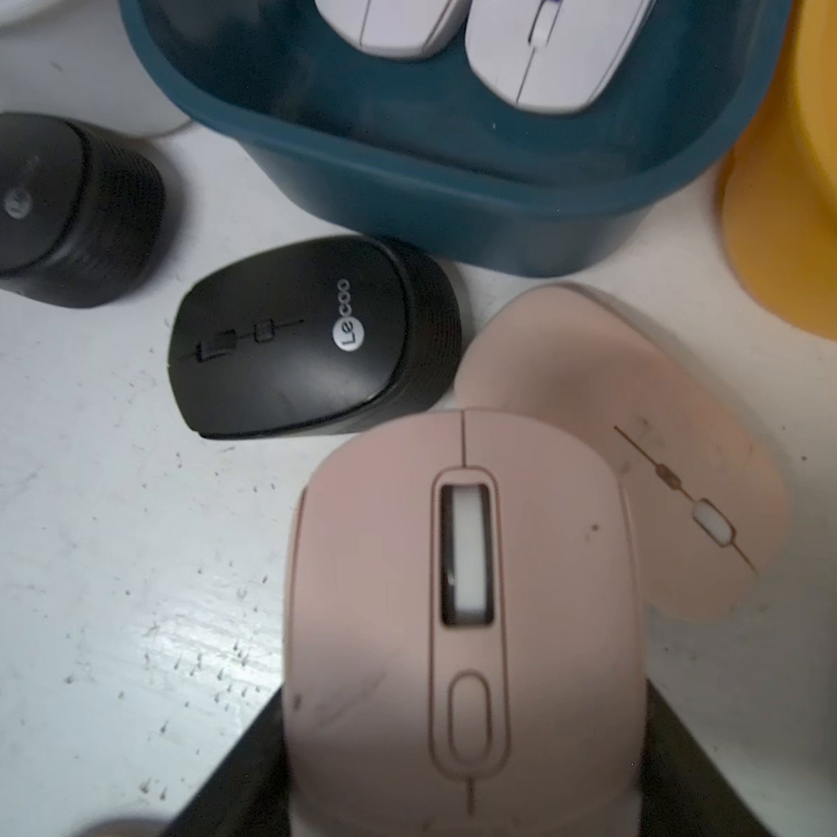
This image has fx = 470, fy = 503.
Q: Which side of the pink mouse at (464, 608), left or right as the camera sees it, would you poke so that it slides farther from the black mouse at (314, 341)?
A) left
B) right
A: A
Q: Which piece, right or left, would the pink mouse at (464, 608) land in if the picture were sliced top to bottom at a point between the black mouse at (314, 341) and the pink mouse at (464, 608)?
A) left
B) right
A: B
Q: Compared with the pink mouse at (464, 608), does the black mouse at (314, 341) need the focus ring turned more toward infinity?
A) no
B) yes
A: B
